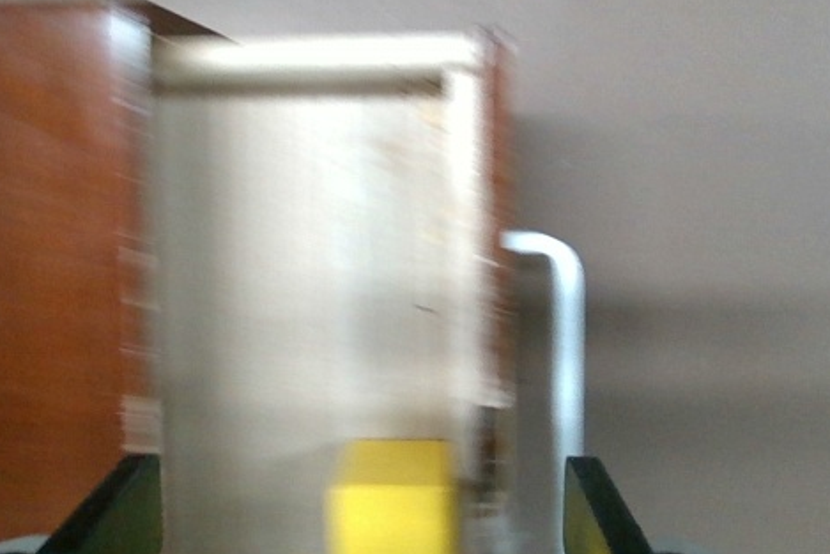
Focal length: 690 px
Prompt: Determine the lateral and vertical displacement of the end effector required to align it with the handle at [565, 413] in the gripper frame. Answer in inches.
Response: 4.4in to the right, then 3.6in down.

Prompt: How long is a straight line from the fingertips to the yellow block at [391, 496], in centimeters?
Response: 12.7cm.

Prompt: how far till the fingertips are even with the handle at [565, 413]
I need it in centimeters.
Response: 27.2cm.

